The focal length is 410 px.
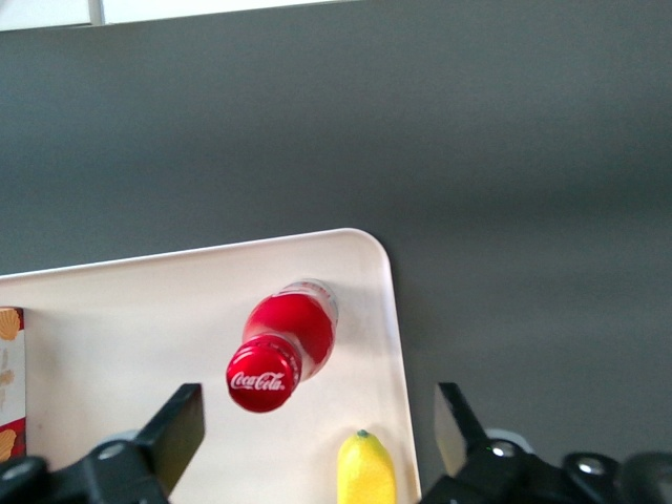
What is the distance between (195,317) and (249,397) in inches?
8.00

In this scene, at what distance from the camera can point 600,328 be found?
1.104ft

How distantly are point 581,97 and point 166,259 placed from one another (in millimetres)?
377

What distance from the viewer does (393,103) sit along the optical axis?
1.118 feet

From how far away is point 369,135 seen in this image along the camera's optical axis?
34.0 centimetres

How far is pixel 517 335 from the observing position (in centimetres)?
33.6

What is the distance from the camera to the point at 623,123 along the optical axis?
0.34m

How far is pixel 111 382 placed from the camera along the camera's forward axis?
1.102ft

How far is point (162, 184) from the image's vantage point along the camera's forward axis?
0.34 meters

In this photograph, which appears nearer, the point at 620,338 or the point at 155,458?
the point at 155,458

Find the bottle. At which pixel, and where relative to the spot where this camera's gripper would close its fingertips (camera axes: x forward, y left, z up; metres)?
(281,353), offset (0.001, 0.013, 0.014)

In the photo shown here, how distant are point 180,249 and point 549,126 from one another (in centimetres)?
32.9

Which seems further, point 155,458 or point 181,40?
point 181,40

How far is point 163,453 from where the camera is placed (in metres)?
0.11

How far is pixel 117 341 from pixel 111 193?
125 millimetres

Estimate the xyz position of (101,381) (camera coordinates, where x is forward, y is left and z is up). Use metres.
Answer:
(0.336, 0.201, -0.108)

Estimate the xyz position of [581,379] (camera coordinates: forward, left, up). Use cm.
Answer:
(33.6, -20.1, -10.7)

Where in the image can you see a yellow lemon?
(364,470)

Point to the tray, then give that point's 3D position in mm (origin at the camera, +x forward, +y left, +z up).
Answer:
(127, 316), at (337, 179, -54)

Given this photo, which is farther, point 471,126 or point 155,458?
point 471,126
